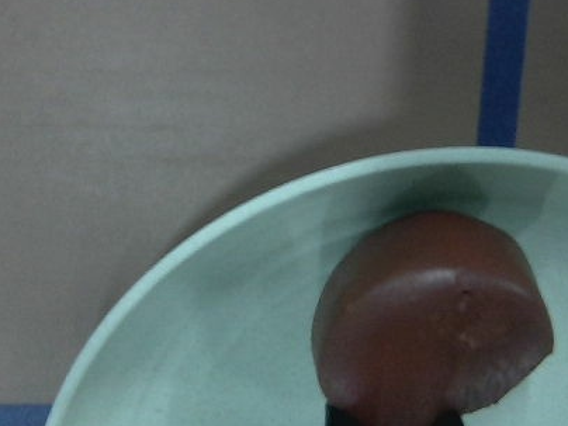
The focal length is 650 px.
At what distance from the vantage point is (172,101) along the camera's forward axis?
0.512ft

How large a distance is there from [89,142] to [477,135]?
0.094 metres

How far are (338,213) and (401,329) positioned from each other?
31 millimetres

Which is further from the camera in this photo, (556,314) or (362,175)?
(556,314)

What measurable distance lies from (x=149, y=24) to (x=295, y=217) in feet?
0.182

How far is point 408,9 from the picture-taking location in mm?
150

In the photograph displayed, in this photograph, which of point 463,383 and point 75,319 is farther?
point 75,319

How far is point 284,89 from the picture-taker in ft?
0.508

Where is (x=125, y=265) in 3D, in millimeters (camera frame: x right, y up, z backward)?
(-39, -13, -167)

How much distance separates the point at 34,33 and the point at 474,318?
0.117 m

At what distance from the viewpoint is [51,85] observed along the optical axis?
0.510 ft

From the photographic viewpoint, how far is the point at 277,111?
0.156 metres

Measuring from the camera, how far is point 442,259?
5.21 inches

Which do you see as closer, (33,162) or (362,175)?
(362,175)

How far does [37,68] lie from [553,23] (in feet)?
0.398

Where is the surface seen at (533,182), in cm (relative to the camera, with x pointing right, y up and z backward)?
(5.5, 0.7, -14.0)

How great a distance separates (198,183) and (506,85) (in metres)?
0.079

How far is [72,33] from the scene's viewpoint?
6.00 inches

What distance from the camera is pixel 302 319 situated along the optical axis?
0.167 metres

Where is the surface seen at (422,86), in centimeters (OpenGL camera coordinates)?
(3.3, 3.1, -15.4)

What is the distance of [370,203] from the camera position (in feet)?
0.489
